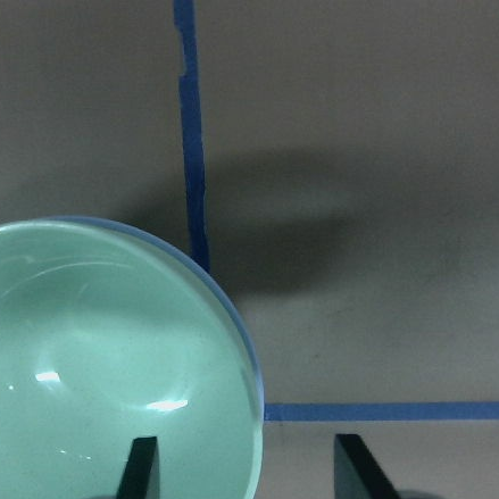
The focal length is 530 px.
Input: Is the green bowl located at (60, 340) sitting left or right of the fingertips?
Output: left
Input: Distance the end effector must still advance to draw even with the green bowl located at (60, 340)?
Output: about 11.6 cm
